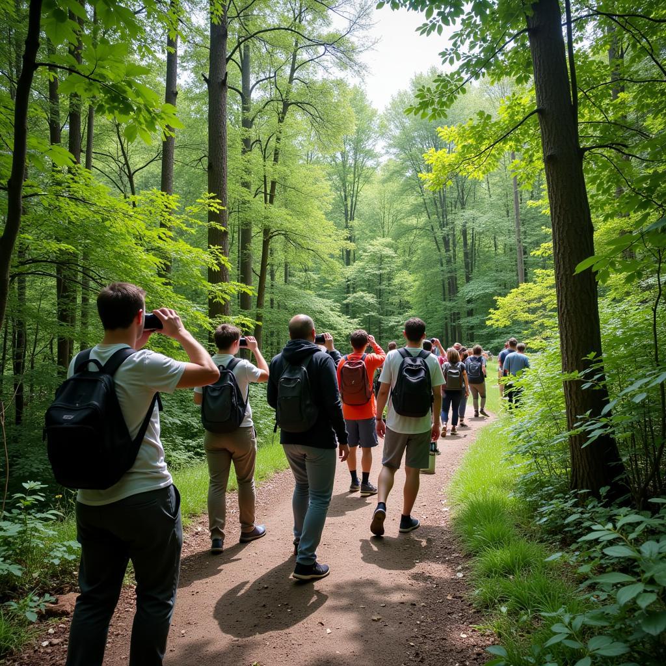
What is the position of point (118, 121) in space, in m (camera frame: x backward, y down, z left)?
(-2.97, -1.53, 1.55)

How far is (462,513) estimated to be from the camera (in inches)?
173

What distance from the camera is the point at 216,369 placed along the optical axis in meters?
2.22

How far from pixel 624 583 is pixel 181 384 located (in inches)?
126

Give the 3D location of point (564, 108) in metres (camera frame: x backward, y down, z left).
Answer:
(-3.83, -2.09, -2.16)

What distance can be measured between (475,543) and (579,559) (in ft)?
3.70

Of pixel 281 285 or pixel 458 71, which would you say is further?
pixel 281 285

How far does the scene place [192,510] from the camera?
4902mm

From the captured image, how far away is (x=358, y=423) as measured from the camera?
5.81 m

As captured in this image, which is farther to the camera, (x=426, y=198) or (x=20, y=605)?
(x=426, y=198)

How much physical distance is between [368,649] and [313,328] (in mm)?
2443

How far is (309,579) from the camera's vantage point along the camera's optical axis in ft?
11.2

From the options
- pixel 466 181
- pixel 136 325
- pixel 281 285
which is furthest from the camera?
pixel 466 181

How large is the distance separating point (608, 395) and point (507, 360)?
6.57 meters

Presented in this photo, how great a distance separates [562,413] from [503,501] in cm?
117

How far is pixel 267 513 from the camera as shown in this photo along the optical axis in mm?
5219

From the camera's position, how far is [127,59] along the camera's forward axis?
9031 millimetres

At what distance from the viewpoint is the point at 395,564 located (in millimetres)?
3713

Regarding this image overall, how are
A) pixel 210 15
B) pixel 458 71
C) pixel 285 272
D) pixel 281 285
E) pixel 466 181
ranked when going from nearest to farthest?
1. pixel 458 71
2. pixel 210 15
3. pixel 281 285
4. pixel 285 272
5. pixel 466 181

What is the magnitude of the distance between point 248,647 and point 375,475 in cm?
436

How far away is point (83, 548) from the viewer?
2.03 m

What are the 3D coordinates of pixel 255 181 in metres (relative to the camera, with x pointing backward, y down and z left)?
(-14.16, -5.23, 2.66)

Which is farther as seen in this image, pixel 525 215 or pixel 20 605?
pixel 525 215
